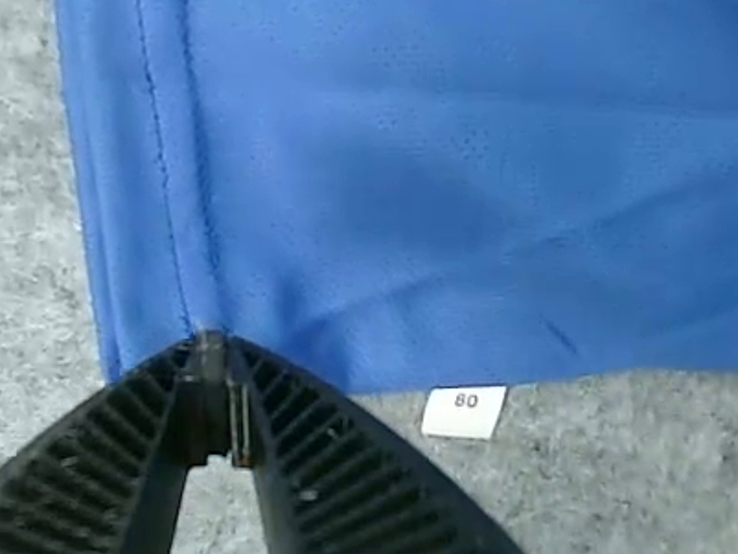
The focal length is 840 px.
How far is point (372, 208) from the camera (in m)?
0.15
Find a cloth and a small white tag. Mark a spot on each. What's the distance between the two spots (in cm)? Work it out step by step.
Cloth: pixel (468, 81), depth ~ 14.5 cm
Small white tag: pixel (462, 413), depth ~ 16.3 cm
Difference across the image ~ 6.2 cm
Depth difference = 16.3 - 14.5 = 1.8 cm
Total distance = sqrt(difference across the image**2 + depth difference**2) = sqrt(6.2**2 + 1.8**2) = 6.5 cm
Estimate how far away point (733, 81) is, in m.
0.15
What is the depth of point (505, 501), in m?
0.17
